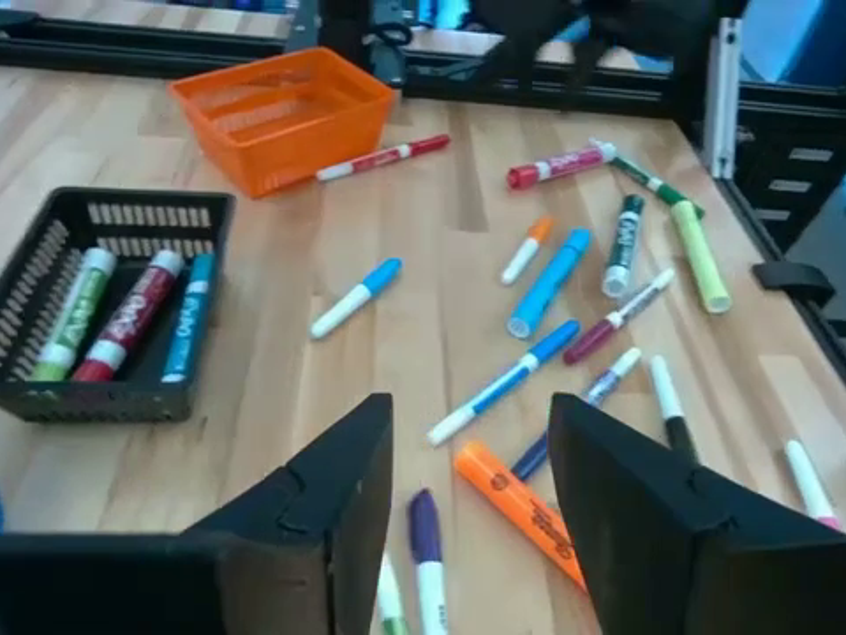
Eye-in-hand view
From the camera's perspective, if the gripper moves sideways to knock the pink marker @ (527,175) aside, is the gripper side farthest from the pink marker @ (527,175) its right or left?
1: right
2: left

2

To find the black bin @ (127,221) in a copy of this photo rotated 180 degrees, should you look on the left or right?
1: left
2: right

2

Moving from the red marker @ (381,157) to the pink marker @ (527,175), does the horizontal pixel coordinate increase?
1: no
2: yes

2

